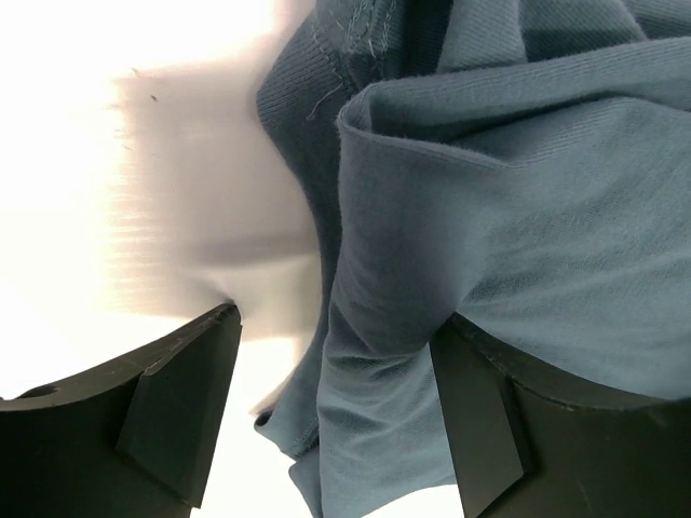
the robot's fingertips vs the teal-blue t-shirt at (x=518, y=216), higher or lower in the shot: lower
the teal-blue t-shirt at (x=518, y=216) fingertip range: 7.1 cm
